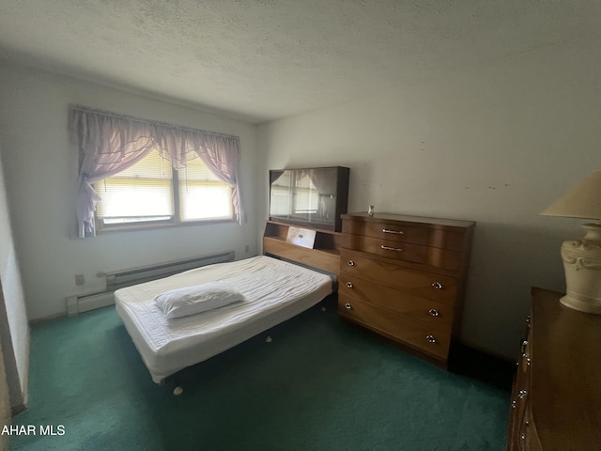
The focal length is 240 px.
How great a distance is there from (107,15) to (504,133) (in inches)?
112

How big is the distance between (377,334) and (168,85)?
3189 mm

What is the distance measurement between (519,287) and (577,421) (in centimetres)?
159

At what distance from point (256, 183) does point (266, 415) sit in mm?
3125

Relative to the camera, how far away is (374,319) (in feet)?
7.15

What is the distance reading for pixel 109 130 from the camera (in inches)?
98.4

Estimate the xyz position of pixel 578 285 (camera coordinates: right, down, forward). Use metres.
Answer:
(1.46, 0.31, 1.26)

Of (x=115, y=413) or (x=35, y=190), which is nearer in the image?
(x=115, y=413)

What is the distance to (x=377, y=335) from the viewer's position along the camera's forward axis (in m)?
2.22

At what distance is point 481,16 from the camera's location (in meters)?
1.39

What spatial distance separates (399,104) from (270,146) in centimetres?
192

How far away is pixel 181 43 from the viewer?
5.63 ft

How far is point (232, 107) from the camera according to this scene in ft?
10.1

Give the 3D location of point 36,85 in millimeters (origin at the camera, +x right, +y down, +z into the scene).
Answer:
(-2361, -1254, 2145)

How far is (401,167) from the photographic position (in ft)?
7.98

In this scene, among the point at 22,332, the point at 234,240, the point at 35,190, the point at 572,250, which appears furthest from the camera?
the point at 234,240

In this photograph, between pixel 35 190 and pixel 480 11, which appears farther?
pixel 35 190

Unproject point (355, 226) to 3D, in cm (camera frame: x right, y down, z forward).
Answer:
(51, 1, 224)

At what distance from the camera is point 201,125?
3193mm

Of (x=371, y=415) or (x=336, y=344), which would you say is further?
(x=336, y=344)

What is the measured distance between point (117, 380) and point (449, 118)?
331cm

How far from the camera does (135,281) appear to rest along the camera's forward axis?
2.87 metres

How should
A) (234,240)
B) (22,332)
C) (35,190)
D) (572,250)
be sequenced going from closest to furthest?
1. (572,250)
2. (22,332)
3. (35,190)
4. (234,240)
